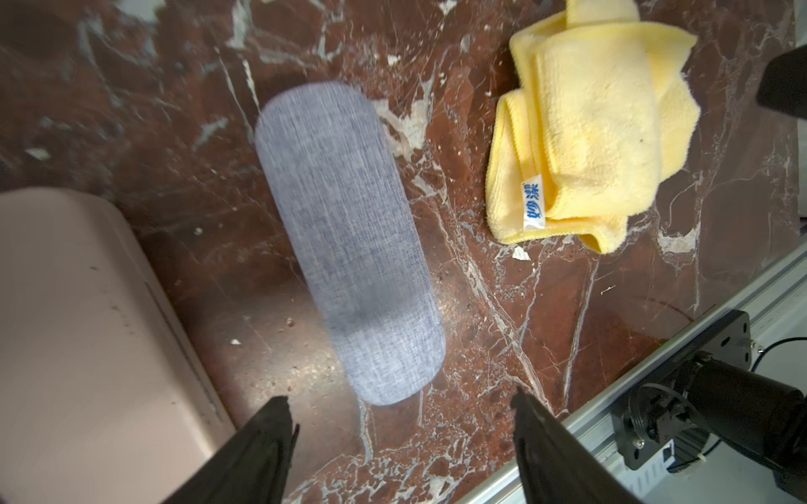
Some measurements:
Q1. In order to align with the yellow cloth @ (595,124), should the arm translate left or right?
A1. The answer is right.

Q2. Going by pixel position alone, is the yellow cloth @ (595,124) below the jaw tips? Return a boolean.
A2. False.

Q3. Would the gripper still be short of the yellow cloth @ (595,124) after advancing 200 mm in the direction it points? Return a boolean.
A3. false

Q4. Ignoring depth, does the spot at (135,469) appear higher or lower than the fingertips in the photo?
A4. The spot at (135,469) is lower in the photo.

